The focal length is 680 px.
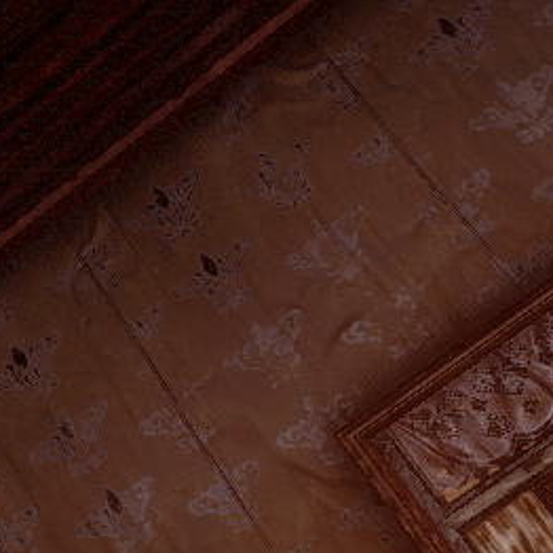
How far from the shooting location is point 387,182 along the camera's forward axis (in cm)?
247

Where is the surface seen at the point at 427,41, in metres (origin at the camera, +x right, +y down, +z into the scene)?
(0.54, -0.84, 2.57)

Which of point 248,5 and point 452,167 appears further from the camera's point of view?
point 248,5

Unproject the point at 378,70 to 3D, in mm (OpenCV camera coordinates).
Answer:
(368, -741, 2576)

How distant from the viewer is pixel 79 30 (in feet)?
7.30

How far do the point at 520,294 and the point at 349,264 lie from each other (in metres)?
0.58

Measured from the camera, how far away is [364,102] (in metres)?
2.56

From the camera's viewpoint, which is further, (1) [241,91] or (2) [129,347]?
(1) [241,91]

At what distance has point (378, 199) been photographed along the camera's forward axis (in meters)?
2.47

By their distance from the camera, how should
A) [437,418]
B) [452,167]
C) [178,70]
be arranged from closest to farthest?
[437,418]
[452,167]
[178,70]

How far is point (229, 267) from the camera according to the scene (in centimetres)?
250

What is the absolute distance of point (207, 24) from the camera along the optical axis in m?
2.61

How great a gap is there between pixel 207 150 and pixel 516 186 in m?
1.11

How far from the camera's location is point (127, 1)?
7.42 ft

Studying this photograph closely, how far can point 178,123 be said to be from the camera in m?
2.63

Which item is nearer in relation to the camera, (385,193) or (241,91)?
(385,193)

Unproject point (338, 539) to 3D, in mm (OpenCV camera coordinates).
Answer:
(208, 893, 2223)

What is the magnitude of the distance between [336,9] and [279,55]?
0.89ft

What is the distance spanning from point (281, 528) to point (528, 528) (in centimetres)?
79

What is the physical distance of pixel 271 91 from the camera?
2623 millimetres

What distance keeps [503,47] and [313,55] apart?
26.5 inches

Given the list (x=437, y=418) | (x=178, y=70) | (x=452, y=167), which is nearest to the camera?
(x=437, y=418)

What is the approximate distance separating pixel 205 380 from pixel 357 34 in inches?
55.1
